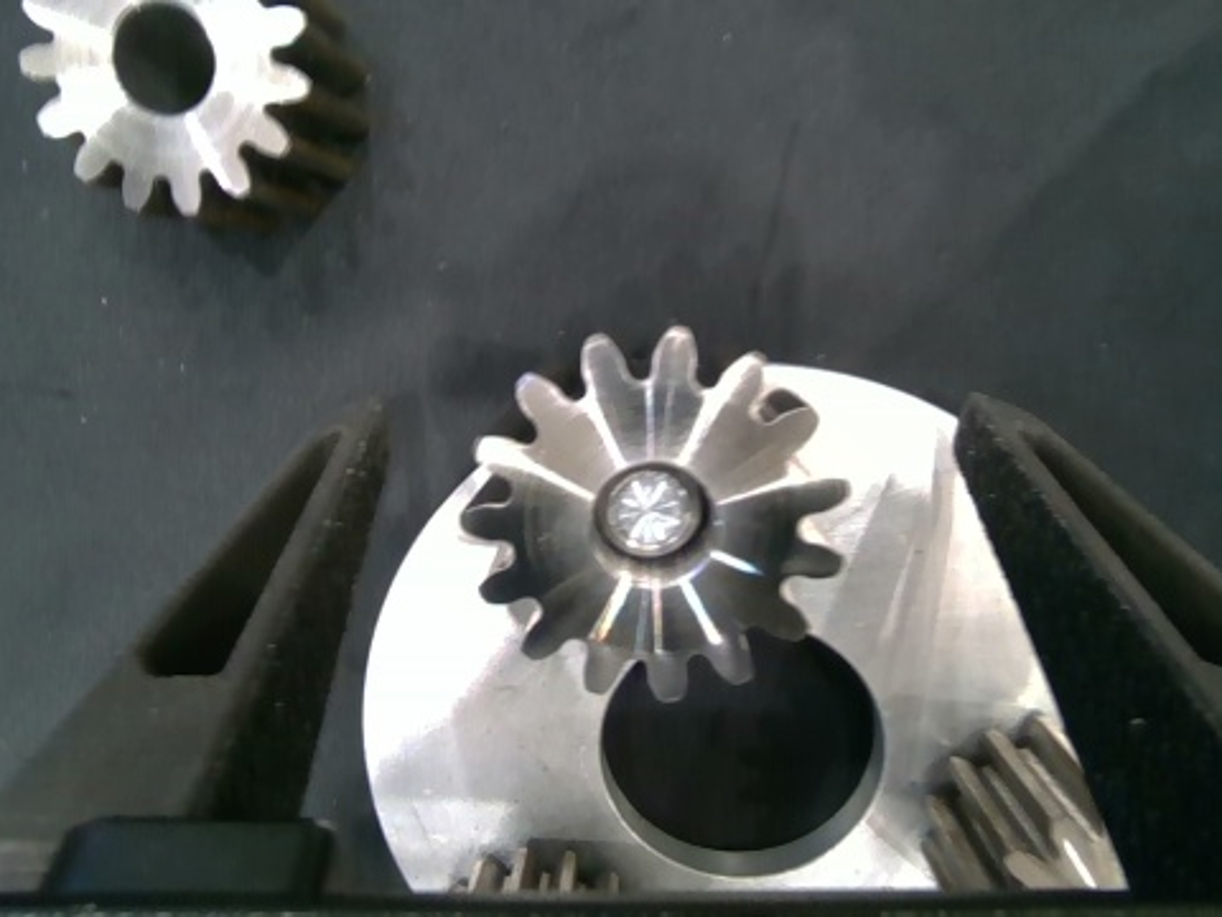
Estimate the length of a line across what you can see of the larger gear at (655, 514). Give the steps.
Physical span ≈ 4.5 cm
Edges: (637, 660), (678, 329)
Apparent span = √((678 - 637)² + (660 - 329)²) = 334 px
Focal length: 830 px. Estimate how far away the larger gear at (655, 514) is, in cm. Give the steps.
Distance = focal length × physical span / apparent span = 830 × 4.5 / 334 = 11.2 cm
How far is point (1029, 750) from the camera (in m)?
0.14
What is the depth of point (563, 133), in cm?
13.9
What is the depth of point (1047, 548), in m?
0.10
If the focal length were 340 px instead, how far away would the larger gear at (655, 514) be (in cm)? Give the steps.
Distance = focal length × physical span / apparent span = 340 × 4.5 / 334 = 4.6 cm
